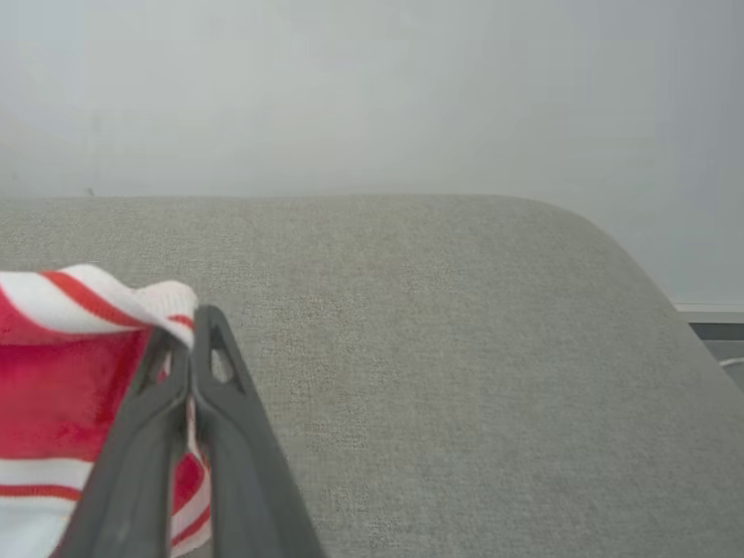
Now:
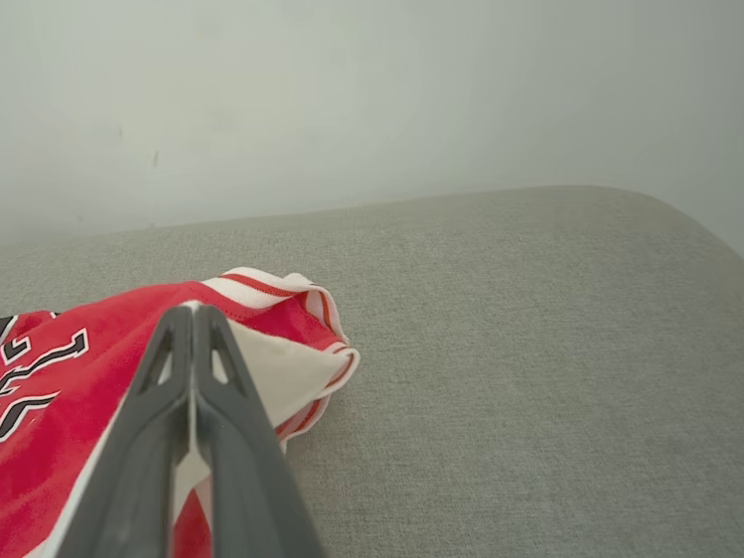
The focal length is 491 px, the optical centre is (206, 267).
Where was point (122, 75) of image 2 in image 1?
[62, 27]
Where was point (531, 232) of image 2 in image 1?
[460, 244]
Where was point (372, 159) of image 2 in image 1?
[319, 146]
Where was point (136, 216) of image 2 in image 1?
[72, 180]
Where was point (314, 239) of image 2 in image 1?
[243, 229]
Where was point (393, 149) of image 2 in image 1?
[342, 138]
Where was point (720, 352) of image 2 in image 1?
[620, 389]
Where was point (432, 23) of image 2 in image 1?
[393, 11]
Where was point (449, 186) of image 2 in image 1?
[393, 181]
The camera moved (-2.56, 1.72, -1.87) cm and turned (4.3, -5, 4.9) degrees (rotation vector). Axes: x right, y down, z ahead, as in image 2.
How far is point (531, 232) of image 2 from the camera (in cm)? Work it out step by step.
Same point in image 1: (460, 244)
Lens distortion: small
Corrected for the turn = (460, 244) rotated by (-4.3, 5, -4.9) degrees = (515, 256)
Disparity in y = 256 - 232 = 24 px
Pixels from centre = 256 - 267 = -11 px
Depth = (focal length * move down - pixels from centre * move ahead) / disparity = (491 * 1.72 - (-11) * (-1.87)) / 24 = (844.52 - 20.57) / 24 = 823.95 / 24 = 34.3 cm
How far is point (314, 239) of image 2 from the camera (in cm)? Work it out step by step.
Same point in image 1: (243, 229)
Lens distortion: small
Corrected for the turn = (243, 229) rotated by (-4.3, 5, -4.9) degrees = (284, 261)
Disparity in x = 284 - 314 = -30 px
Pixels from centre = 284 - 206 = 78 px
Depth = (focal length * move right - pixels from centre * move ahead) / disparity = (491 * (-2.56) - 78 * (-1.87)) / (-30) = (-1256.96 - (-145.86)) / (-30) = -1111.1 / (-30) = 37.0 cm
